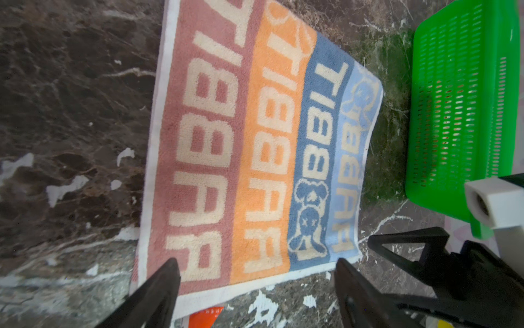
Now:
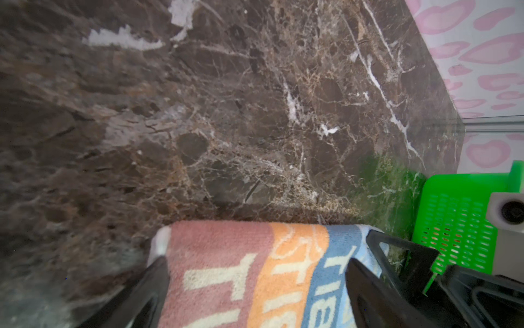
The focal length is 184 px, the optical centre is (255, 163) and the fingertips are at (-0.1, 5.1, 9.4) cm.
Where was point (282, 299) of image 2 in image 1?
[279, 77]
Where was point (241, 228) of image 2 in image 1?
out of view
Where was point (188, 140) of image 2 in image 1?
out of view
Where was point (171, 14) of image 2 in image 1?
out of view
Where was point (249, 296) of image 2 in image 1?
[249, 50]
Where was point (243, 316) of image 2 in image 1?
[245, 65]
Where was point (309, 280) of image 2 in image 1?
[303, 77]
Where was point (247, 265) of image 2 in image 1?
[247, 16]
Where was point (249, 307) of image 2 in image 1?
[250, 61]
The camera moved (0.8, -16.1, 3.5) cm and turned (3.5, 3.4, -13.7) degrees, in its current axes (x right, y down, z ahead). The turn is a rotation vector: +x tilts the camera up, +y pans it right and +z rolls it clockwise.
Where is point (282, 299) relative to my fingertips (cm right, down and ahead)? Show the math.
Match in image 1: (279, 77)
Lens distortion: small, but non-square pixels can throw off triangulation
Depth ≈ 14.5 cm
Right of the camera ≈ 2.1 cm
Down from the camera ≈ 10.0 cm
Offset = (right, down, depth) - fingertips = (2.1, 10.0, 14.5) - (-0.1, 5.1, 9.4) = (2.2, 4.9, 5.1) cm
Would the fingertips close on that exact spot? no
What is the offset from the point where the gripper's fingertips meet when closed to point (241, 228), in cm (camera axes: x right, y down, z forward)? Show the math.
Match in image 1: out of view, so can't triangulate
Depth ≈ 11.5 cm
Right of the camera ≈ -0.8 cm
Down from the camera ≈ 3.8 cm
Offset = (right, down, depth) - fingertips = (-0.8, 3.8, 11.5) - (-0.1, 5.1, 9.4) = (-0.7, -1.3, 2.1) cm
Would the fingertips close on that exact spot? no
